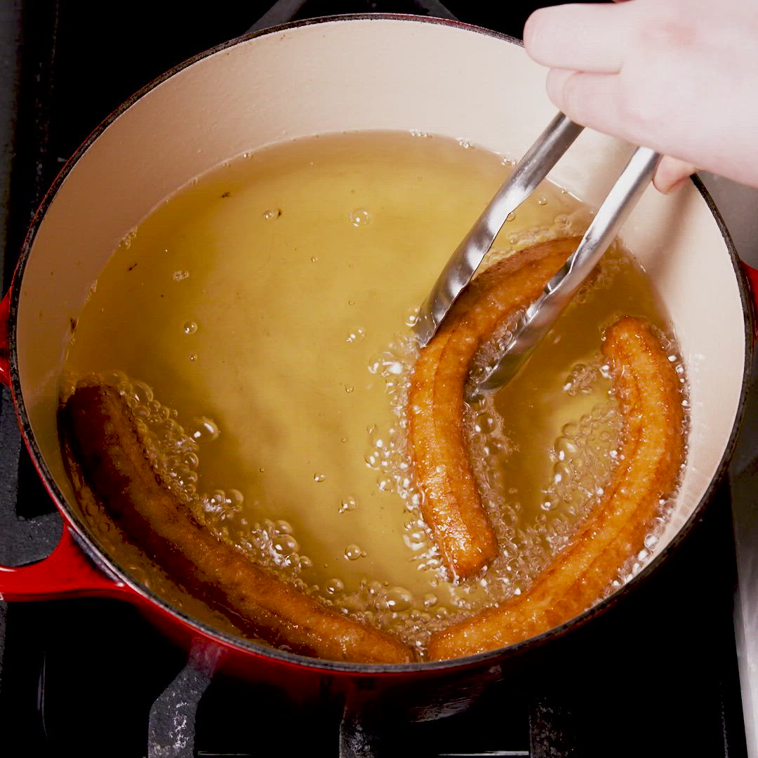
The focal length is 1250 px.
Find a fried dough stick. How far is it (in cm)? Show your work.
Pixel: (196, 546)
Edge pixels: (62, 422), (408, 661)
Apparent size = √((408 - 62)² + (661 - 422)²) = 421 px
Actual size ≈ 15.5 cm
Distance from the camera = focal length × actual size / apparent size = 1250 × 15.5 / 421 = 46.0 cm
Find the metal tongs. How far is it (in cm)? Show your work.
Pixel: (565, 276)
Edge pixels: (469, 397), (640, 147)
Apparent size = √((640 - 469)² + (397 - 147)²) = 303 px
Actual size ≈ 11.8 cm
Distance from the camera = focal length × actual size / apparent size = 1250 × 11.8 / 303 = 48.7 cm
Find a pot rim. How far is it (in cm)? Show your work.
Pixel: (253, 645)
Edge pixels: (13, 274), (676, 544)
Apparent size = √((676 - 13)² + (544 - 274)²) = 716 px
Actual size ≈ 23.6 cm
Distance from the camera = focal length × actual size / apparent size = 1250 × 23.6 / 716 = 41.2 cm
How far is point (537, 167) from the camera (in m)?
0.481
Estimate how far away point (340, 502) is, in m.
0.501
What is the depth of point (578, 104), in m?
0.398
